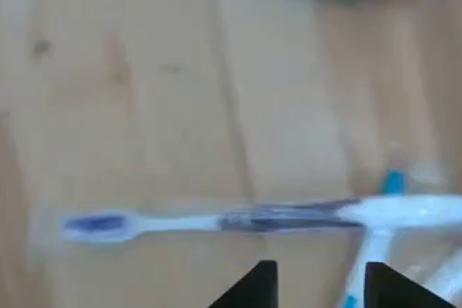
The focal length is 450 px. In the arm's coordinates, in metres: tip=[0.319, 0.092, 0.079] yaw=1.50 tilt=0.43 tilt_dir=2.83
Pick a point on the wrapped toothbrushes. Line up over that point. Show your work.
Wrapped toothbrushes: at (293, 215)
Where the gripper would land: (280, 256)
Offset right in the image ≈ 0.005 m
Offset up in the image ≈ 0.017 m
Image right, in the arm's axes = (cos(yaw), sin(yaw)) = (cos(1.50), sin(1.50)) = (0.071, 0.997)
Image up, in the arm's axes = (-sin(yaw), cos(yaw)) = (-0.997, 0.071)
Move = offset right · image right + offset up · image up = 0.005 · (0.071, 0.997) + 0.017 · (-0.997, 0.071) = (-0.017, 0.006) m
Goal = tip + move = (0.319, 0.092) + (-0.017, 0.006) = (0.302, 0.098) m
Length of the move = √((-0.017)² + 0.006²) = 0.018 m
Lined up already (within 0.02 m)? 0.018 < 0.02, so yes
